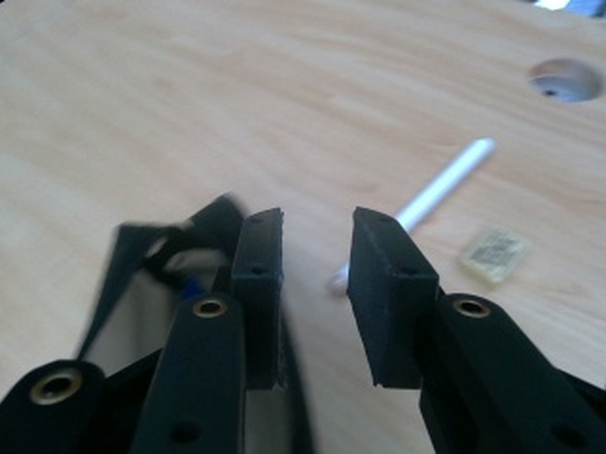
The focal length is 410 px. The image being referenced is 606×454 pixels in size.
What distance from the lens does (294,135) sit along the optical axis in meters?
0.305

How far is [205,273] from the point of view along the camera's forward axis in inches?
9.65

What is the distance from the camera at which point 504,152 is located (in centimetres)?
28.5

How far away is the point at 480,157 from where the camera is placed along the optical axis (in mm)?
273

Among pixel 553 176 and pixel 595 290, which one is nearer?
pixel 595 290

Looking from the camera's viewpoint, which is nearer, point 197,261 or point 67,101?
point 197,261

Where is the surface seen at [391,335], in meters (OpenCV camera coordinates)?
(0.016, 0.021, 0.079)

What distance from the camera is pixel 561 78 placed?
322mm

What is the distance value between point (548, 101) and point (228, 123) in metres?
0.235

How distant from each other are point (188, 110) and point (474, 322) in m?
0.304

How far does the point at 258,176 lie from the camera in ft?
0.937

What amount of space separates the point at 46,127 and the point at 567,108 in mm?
401

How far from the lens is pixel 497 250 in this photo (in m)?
0.232

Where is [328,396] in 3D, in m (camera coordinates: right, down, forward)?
(0.012, 0.085, 0.208)

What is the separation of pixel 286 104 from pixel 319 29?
10.2cm

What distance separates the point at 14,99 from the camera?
350 mm

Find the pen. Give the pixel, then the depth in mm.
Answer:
(445, 180), 262 mm

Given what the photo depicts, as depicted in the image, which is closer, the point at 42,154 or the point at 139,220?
the point at 139,220

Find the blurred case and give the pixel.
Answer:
(144,275)
